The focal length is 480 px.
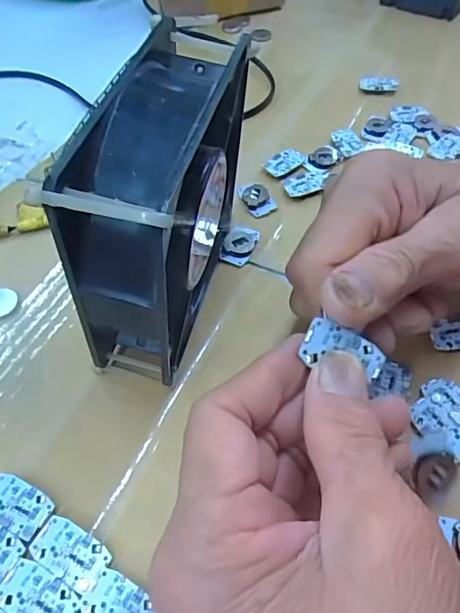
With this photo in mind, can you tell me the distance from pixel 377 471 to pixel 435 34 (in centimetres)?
47.6

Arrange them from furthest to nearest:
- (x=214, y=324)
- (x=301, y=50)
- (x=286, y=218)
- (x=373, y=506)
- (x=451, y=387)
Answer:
(x=301, y=50) > (x=286, y=218) > (x=214, y=324) > (x=451, y=387) > (x=373, y=506)

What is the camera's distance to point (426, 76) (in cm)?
46.4

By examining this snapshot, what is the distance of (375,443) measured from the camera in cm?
13.1

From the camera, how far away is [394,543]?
0.11 meters

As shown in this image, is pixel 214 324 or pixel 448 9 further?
pixel 448 9

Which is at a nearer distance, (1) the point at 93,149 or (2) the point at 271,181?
(1) the point at 93,149

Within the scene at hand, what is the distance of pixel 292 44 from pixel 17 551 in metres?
0.46

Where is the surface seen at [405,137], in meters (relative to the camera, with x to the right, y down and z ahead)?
(0.126, -0.121, 0.342)

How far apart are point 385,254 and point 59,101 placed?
322mm

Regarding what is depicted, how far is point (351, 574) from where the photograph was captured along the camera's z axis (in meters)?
0.11

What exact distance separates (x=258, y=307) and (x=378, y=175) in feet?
0.35

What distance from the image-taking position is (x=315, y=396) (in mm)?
150

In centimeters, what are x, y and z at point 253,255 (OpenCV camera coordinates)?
(1.4, -3.1, 28.7)

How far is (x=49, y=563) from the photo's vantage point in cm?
18.6

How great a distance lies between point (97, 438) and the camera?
22.3 cm

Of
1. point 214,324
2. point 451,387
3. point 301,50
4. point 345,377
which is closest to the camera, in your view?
point 345,377

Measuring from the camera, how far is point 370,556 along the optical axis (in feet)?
0.35

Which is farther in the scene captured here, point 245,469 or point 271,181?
point 271,181

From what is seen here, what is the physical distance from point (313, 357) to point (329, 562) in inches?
2.69

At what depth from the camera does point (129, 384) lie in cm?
23.6

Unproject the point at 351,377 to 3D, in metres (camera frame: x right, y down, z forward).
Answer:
(0.040, 0.023, 0.155)

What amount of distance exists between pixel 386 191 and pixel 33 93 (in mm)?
337
